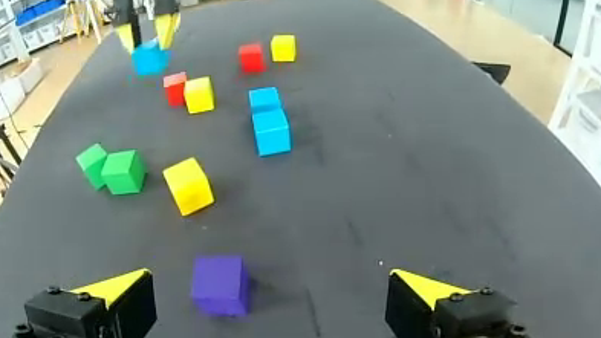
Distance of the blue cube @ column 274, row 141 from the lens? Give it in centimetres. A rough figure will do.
30 centimetres

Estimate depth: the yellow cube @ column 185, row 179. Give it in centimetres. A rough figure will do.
25 centimetres

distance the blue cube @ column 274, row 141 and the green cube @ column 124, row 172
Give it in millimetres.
140 millimetres

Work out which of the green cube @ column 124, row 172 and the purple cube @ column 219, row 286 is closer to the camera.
The purple cube

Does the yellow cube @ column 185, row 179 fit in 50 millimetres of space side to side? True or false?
True

